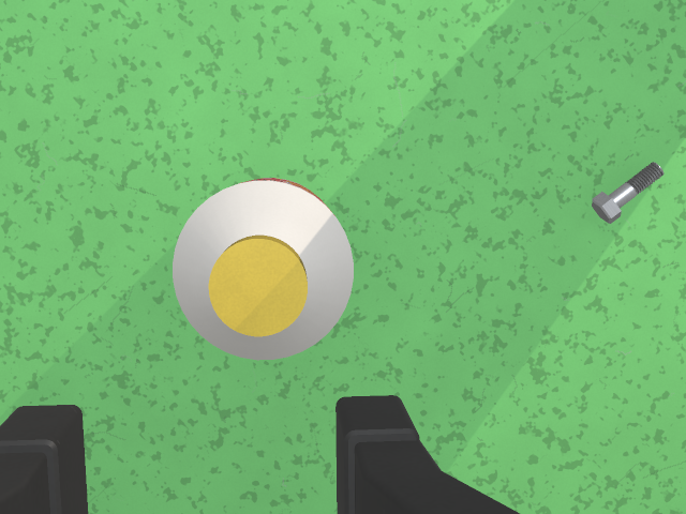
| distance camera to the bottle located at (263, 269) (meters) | 0.244 |
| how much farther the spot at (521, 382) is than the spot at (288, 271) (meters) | 0.143 |
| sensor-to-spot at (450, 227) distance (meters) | 0.378 |
